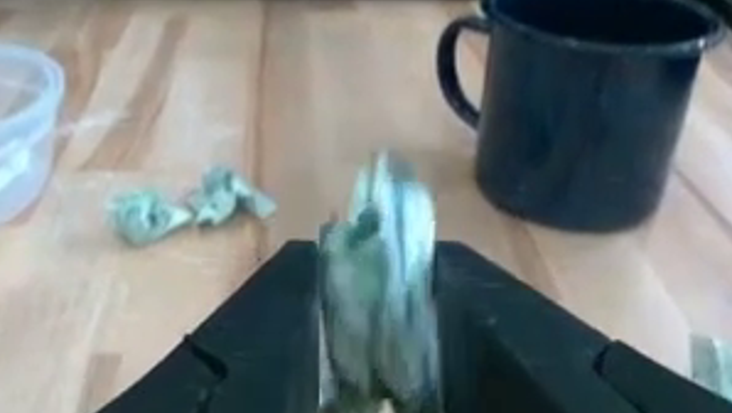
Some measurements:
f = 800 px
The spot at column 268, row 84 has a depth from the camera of 0.50 m.
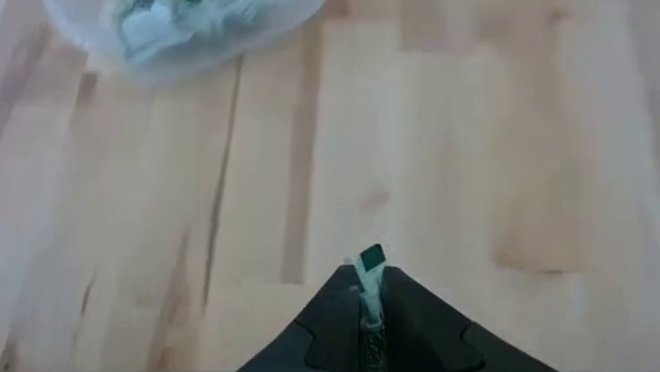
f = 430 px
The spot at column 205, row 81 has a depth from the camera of 0.28 m.
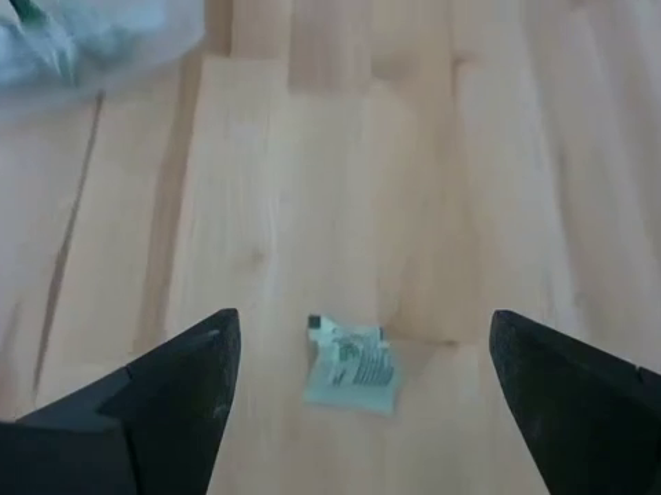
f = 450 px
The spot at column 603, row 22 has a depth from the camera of 0.33 m.
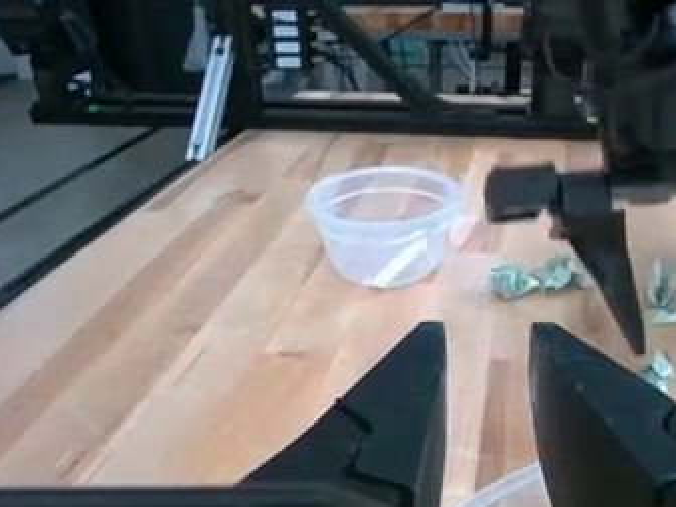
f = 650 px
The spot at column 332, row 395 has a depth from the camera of 0.36 m.
